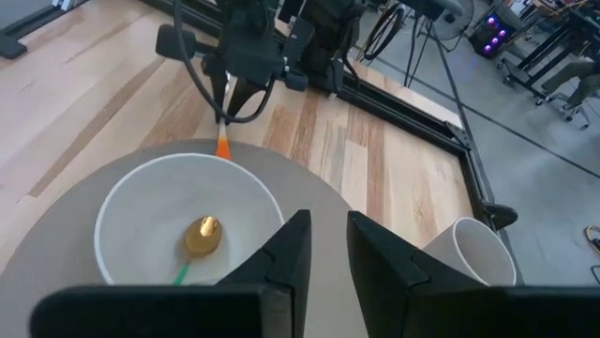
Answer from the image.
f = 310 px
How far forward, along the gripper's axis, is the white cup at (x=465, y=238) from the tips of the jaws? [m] ~0.209 m
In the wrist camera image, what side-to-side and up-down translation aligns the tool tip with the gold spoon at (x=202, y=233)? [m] 0.107 m to the left; 0.107 m down
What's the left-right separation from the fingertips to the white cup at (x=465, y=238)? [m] 0.182 m to the right
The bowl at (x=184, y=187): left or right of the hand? Left
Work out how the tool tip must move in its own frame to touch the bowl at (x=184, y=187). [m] 0.124 m to the left; 0.063 m down; 0.174 m forward
